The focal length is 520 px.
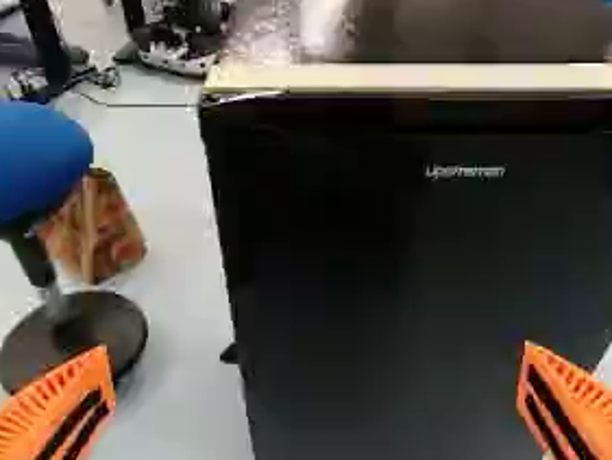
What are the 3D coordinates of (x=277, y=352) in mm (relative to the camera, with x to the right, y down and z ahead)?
(-35, 150, 634)

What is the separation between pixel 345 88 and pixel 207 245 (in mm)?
1108

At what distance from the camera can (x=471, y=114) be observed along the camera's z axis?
44.0cm

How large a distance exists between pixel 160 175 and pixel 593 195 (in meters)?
1.523

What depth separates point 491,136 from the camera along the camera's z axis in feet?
1.451

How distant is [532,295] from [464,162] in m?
0.200

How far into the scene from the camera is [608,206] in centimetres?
48.8

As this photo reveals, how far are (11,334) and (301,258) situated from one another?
91.4 cm

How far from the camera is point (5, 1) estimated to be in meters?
3.293

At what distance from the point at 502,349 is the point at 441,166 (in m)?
0.287

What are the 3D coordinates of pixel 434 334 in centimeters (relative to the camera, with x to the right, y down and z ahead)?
(15.1, 12.4, 60.7)

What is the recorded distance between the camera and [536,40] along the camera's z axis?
541 millimetres

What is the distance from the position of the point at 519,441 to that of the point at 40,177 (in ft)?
2.641

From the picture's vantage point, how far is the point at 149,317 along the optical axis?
129.7 cm

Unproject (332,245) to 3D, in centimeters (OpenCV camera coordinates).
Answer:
(2.6, 1.6, 52.1)

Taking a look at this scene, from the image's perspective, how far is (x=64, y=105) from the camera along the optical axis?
219.2cm

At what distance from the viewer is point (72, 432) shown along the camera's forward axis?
15.5cm

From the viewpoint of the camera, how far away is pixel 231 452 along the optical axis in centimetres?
102.1
